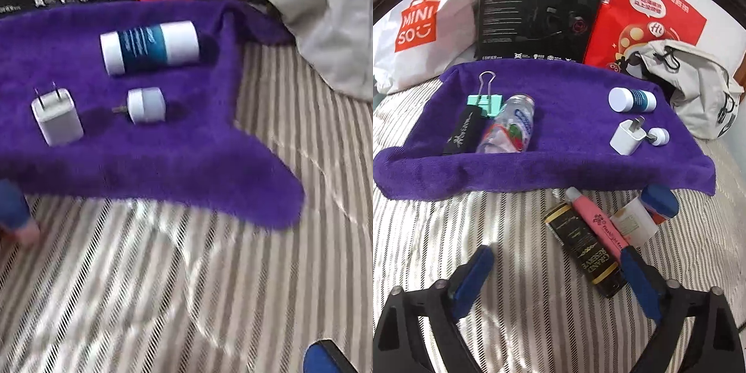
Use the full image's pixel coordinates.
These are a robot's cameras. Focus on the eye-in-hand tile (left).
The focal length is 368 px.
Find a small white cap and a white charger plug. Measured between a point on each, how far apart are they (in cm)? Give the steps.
Small white cap: at (144, 104), depth ≈ 23.2 cm
White charger plug: at (55, 118), depth ≈ 22.8 cm
Gap across the image ≈ 5.9 cm
Depth gap = 23.2 - 22.8 = 0.4 cm
Total distance = sqrt(gap across the image^2 + depth gap^2) = sqrt(5.9^2 + 0.4^2) = 5.9 cm
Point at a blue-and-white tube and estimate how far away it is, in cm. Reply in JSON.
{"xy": [151, 48], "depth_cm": 25.8}
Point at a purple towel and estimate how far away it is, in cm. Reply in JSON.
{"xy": [154, 174], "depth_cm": 19.3}
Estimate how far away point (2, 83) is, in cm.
30.8
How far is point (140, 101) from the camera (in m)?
0.232
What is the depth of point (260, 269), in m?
0.185
